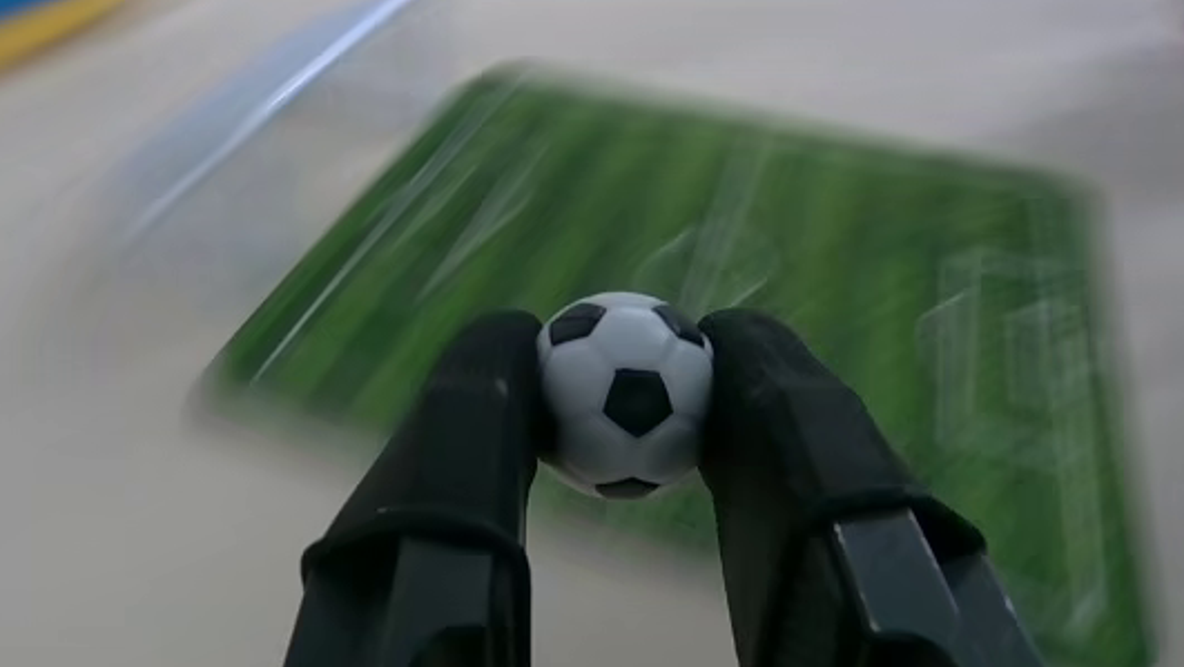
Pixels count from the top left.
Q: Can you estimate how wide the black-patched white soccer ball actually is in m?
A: 0.016
